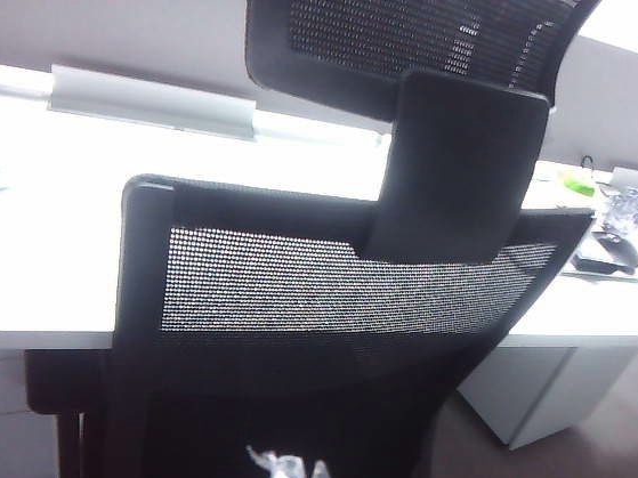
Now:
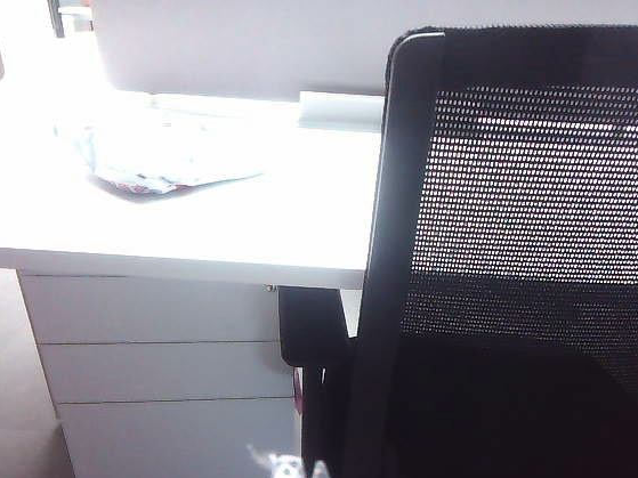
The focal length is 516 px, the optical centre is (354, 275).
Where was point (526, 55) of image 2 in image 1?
[249, 212]
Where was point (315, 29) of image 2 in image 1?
out of view
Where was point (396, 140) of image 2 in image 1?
[134, 265]
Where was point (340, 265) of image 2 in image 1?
[87, 325]
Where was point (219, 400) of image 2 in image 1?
out of view
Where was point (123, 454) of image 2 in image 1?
out of view
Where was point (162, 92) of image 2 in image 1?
out of view
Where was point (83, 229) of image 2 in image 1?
out of view
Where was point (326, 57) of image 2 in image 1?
[83, 29]
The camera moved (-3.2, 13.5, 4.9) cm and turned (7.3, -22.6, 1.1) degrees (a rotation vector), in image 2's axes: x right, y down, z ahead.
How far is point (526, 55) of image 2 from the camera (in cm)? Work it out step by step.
Match in image 1: (249, 212)
Lens distortion: small
Without the rotation = (249, 212) rotated by (-7.3, 22.6, -1.1) degrees = (455, 279)
Parallax in y = 279 − 55 = 224 px
Pixels from centre = 279 − 275 = 4 px
Depth = (focal length × move down − pixels from centre × move ahead) / parallax = (516 × 13.5 − 4 × 4.9) / 224 = (6966 − 19.6) / 224 = 6946.4 / 224 = 31.0 cm
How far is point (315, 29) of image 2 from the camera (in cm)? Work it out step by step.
Match in image 1: out of view, so can't triangulate
Depth by eye ≈ 103.7 cm
